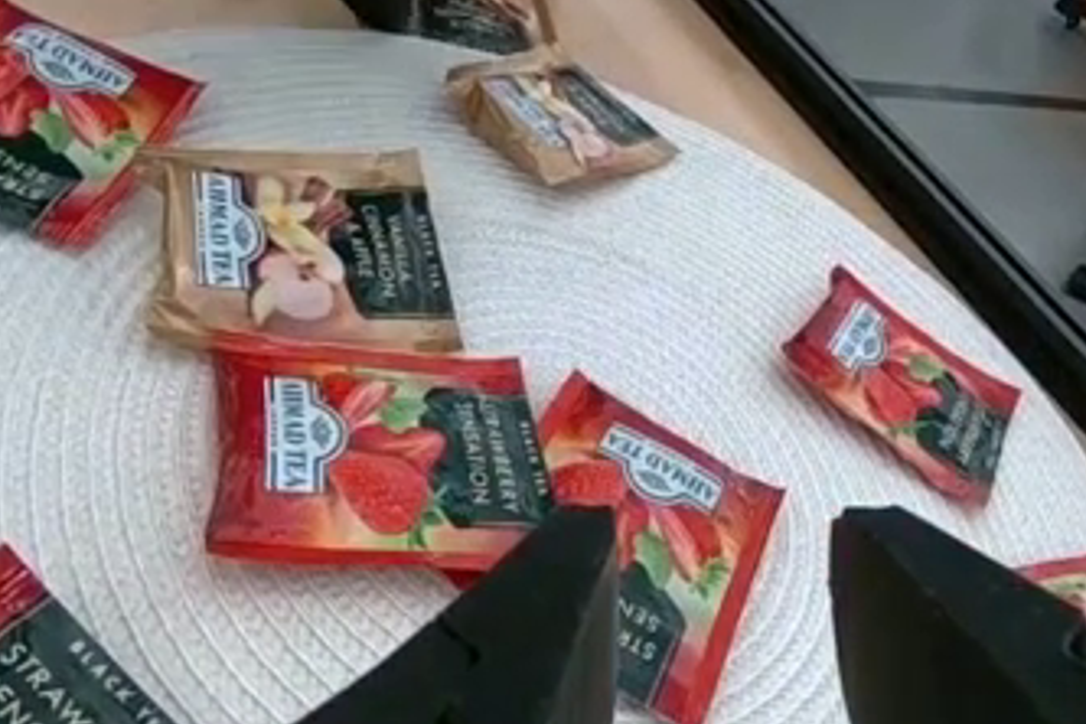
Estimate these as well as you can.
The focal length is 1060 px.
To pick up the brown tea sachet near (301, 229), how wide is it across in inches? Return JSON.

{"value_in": 2.7}

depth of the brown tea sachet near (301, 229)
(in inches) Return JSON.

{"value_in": 10.7}

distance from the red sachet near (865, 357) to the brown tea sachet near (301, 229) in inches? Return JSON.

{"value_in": 6.9}

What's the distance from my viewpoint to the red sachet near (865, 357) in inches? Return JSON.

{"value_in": 13.1}

